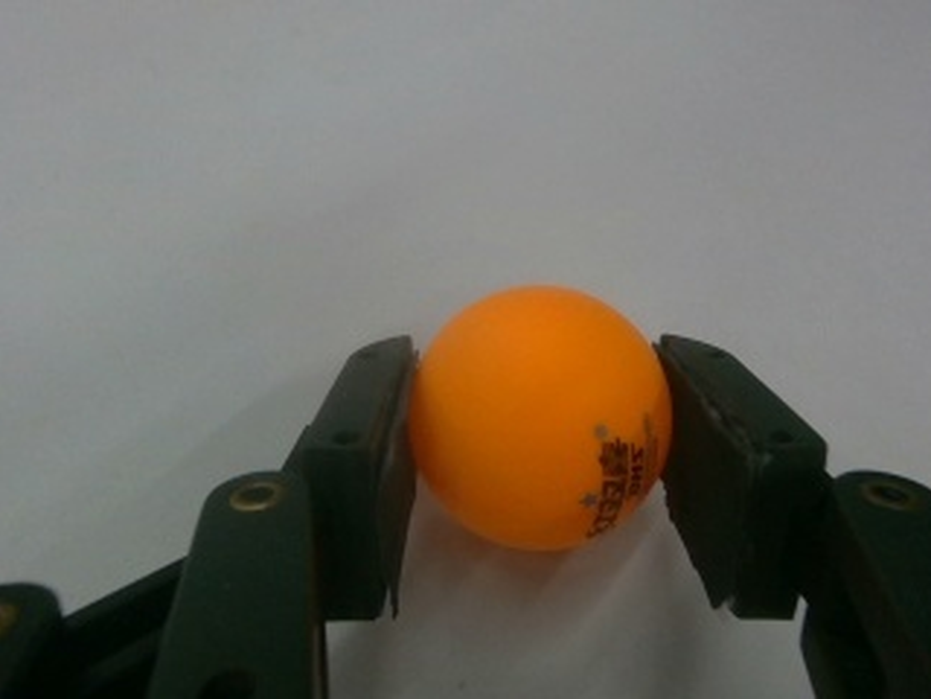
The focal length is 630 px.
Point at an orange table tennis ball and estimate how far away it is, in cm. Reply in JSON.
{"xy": [539, 400], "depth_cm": 6.9}
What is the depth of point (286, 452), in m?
0.115
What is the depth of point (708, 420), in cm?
7.6
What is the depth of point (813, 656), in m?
0.068
